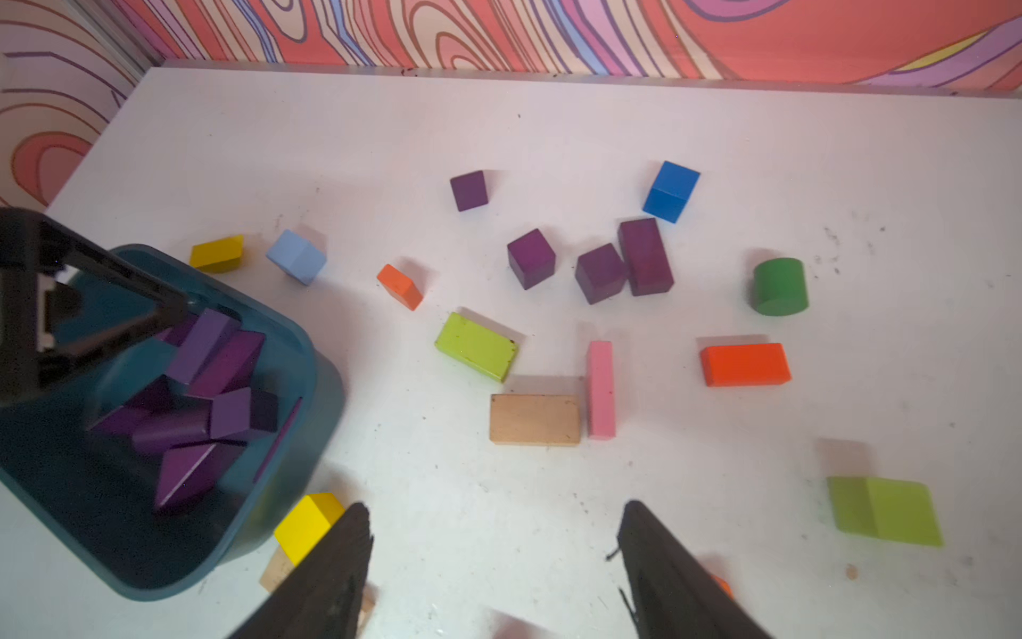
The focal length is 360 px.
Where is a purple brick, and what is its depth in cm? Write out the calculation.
Location: (651, 278)
Edge pixels: (636, 220), (654, 293)
Apparent size = √((654 − 636)² + (293 − 220)²) = 75 px
Actual size ≈ 6.2 cm
Distance = focal length × actual size ÷ apparent size = 360 × 6.2 ÷ 75 = 29.8 cm
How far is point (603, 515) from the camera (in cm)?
24.3
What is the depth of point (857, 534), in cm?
22.2
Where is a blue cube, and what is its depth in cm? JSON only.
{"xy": [676, 180], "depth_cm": 29.6}
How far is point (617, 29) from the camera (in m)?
0.378
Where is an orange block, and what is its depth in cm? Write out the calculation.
Location: (750, 365)
Edge pixels: (744, 345), (747, 385)
Apparent size = √((747 − 744)² + (385 − 345)²) = 40 px
Actual size ≈ 2.7 cm
Distance = focal length × actual size ÷ apparent size = 360 × 2.7 ÷ 40 = 24.3 cm
